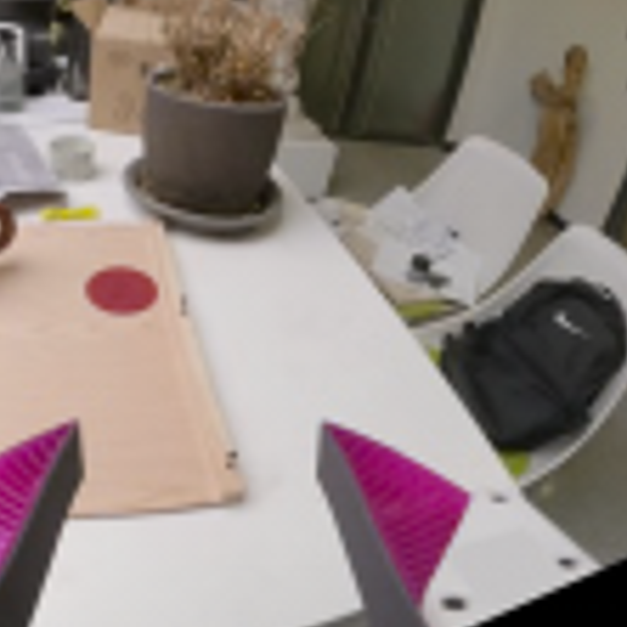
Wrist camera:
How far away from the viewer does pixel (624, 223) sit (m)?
approximately 3.00 m
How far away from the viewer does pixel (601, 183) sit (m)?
approximately 3.10 m
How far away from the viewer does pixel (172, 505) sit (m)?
approximately 0.39 m
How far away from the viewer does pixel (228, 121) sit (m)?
approximately 0.64 m
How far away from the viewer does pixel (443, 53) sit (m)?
approximately 3.55 m
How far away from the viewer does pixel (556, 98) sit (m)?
approximately 2.95 m
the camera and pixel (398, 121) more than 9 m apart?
no
